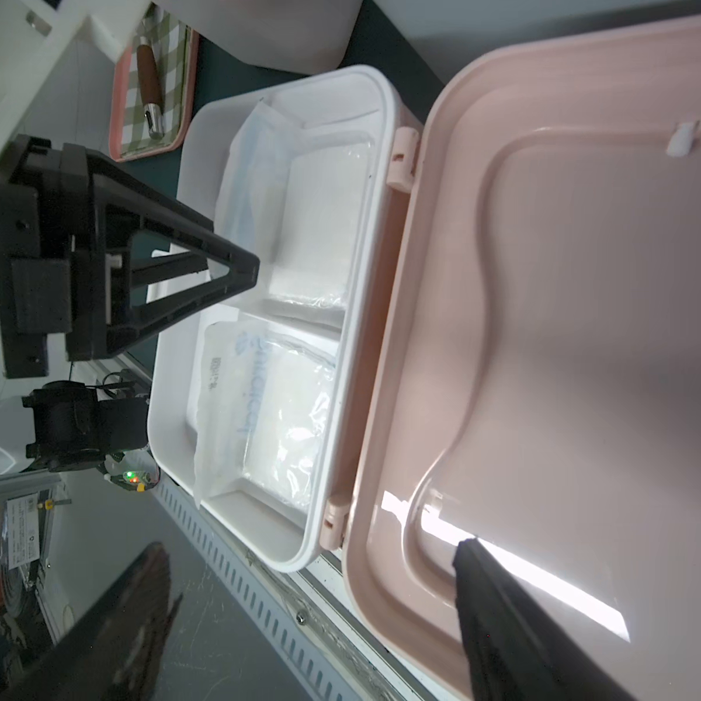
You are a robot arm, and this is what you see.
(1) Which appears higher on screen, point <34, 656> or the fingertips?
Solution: The fingertips
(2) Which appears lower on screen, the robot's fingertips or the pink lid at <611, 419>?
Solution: The robot's fingertips
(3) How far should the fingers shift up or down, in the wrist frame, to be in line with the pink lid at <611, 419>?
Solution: Up by 0.003 meters
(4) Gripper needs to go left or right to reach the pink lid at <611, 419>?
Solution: Right
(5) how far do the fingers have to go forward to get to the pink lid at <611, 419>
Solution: About 0.052 meters
